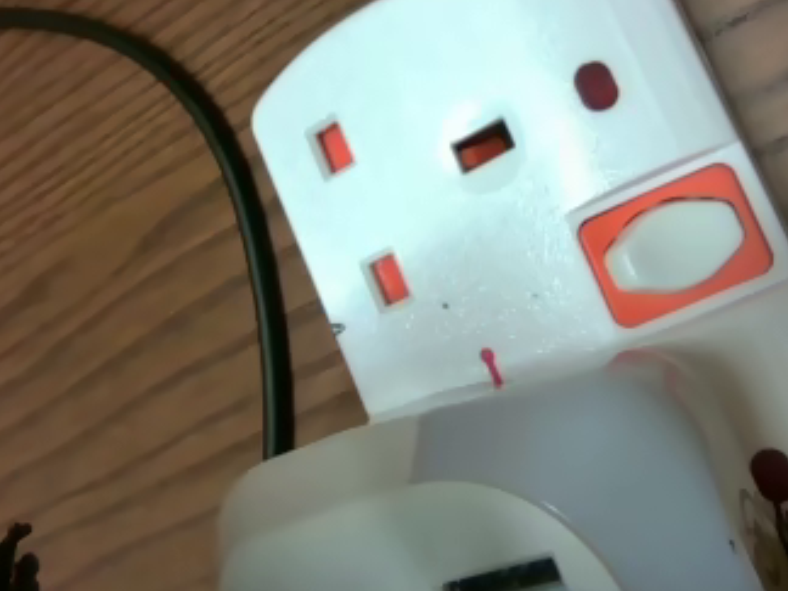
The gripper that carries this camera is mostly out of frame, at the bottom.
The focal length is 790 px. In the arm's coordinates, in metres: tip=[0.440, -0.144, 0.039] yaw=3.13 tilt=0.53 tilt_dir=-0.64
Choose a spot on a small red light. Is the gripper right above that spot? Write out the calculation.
Small red light: at (594, 79)
Spot straight below the gripper: (395, 571)
Offset right in the image ≈ 0.015 m
Offset up in the image ≈ 0.060 m
Image right, in the arm's axes = (cos(yaw), sin(yaw)) = (cos(3.13), sin(3.13)) = (-1.000, 0.012)
Image up, in the arm's axes = (-sin(yaw), cos(yaw)) = (-0.012, -1.000)
Move = offset right × image right + offset up × image up = 0.015 × (-1.000, 0.012) + 0.060 × (-0.012, -1.000) = (-0.016, -0.060) m
Target = tip + move = (0.440, -0.144) + (-0.016, -0.060) = (0.424, -0.204) m
Length of the move = √((-0.016)² + (-0.060)²) = 0.062 m
Lined up (within 0.02 m)? 0.062 ≥ 0.02, so no
